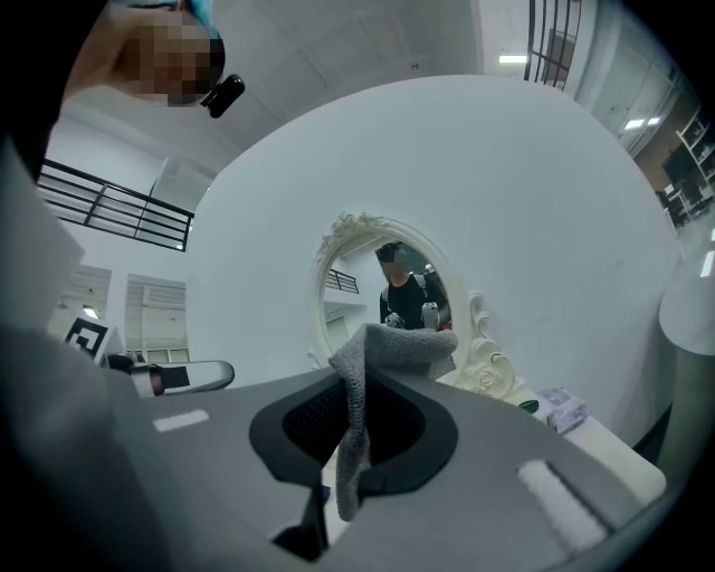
Query: Relative to the camera, is the point at x=458, y=261 nearer than the point at x=336, y=240? (yes/no)
Result: yes
Query: Say whether the point at x=464, y=285 sits closer to the lens than the point at x=409, y=184 does. (yes/no)
Result: yes
Query: Are the camera and the point at x=215, y=382 separated by more than 30 cm? (yes/no)
Result: no
Query: the point at x=466, y=269 vs the point at x=320, y=194, which is further away
Result: the point at x=320, y=194
Query: How far is the point at x=336, y=240 located from the point at x=215, y=382? In centimetres, please.
Result: approximately 54.8 cm
